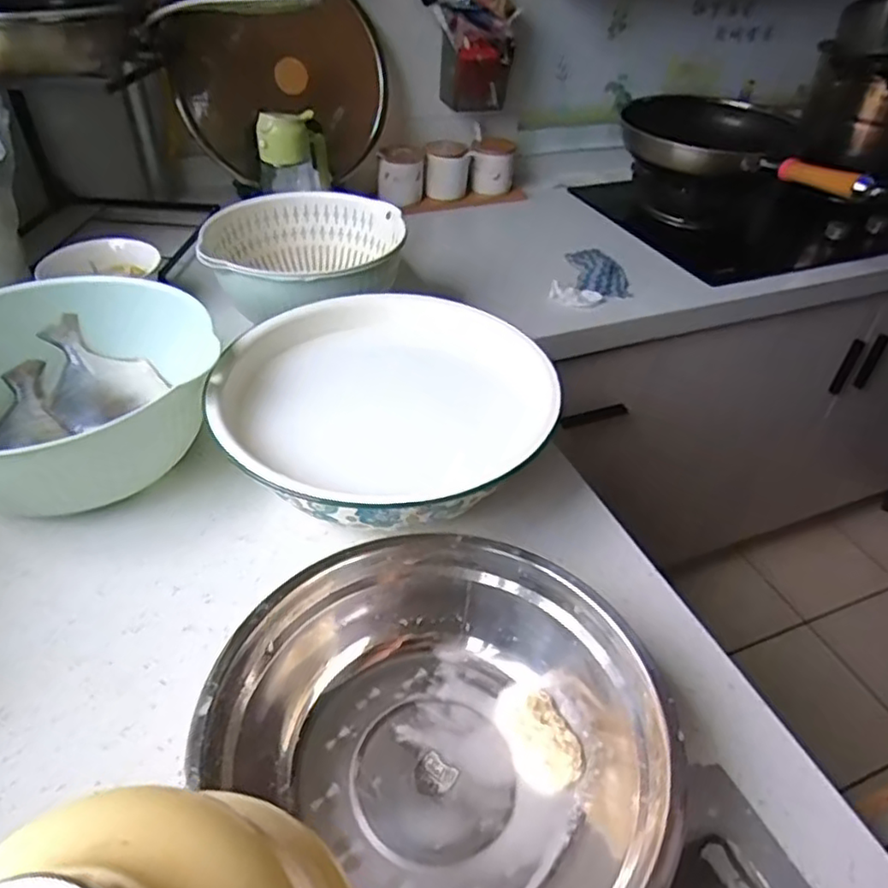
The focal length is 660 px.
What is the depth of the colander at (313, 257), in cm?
76.6
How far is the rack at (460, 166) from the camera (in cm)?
121.4
